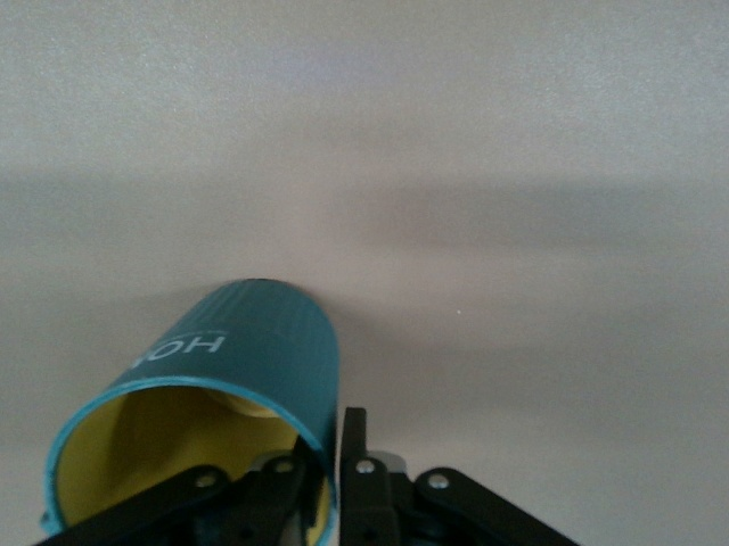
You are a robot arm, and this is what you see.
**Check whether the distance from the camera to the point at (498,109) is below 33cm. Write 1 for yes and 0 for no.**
1

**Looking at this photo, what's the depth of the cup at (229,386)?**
~12.2cm

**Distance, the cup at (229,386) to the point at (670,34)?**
~21.2cm

